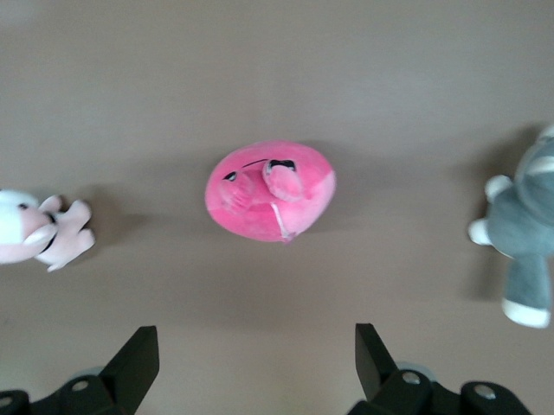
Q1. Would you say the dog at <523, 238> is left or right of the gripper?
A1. right

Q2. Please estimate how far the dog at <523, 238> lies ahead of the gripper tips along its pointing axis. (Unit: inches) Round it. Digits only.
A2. 11

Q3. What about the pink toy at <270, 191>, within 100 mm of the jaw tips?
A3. No.

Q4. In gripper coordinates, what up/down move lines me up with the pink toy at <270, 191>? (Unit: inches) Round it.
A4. up 2

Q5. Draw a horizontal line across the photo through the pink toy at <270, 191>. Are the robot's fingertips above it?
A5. No.

